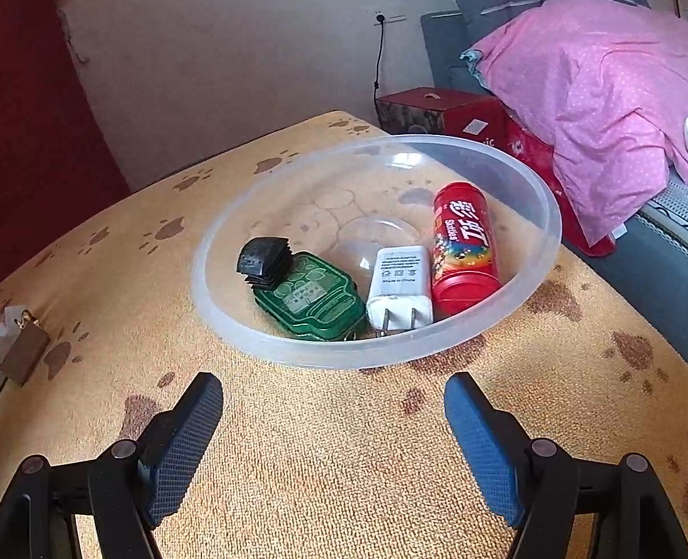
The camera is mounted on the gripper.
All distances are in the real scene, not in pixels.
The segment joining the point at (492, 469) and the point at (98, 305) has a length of 32.7 centimeters.
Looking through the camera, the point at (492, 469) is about 7.2 centimeters away.
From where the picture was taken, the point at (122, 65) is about 110.8 centimeters away.
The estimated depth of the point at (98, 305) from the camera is 26.8 centimeters.
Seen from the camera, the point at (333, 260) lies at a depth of 23.1 centimeters.
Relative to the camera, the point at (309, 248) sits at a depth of 24.8 centimeters.
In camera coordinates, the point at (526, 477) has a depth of 6.3 centimeters.
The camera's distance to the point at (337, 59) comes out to 136.0 centimeters.
